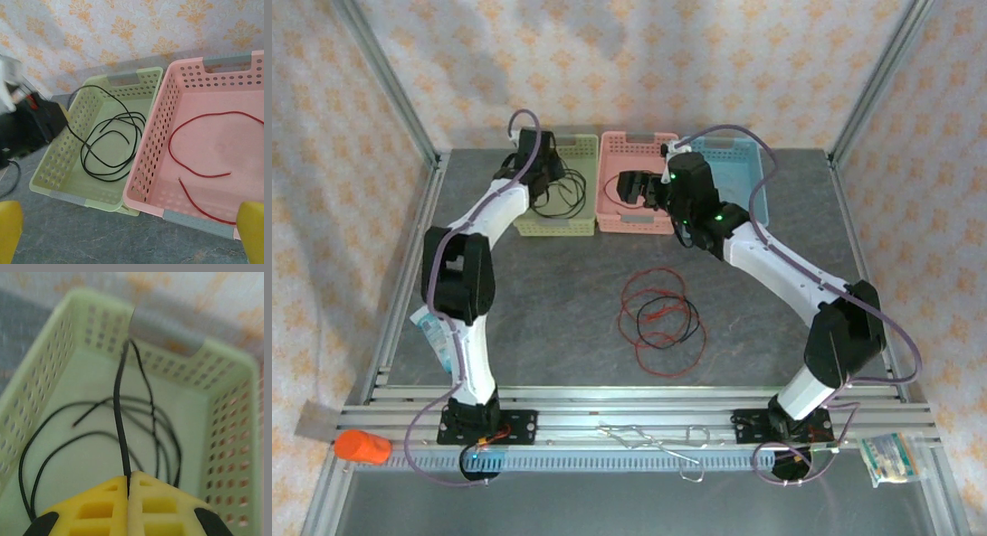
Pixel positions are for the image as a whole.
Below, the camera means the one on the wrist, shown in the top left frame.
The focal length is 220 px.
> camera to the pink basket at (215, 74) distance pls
Around 41cm.
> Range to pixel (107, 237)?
Roughly 37cm.
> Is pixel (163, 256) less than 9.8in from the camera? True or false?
false
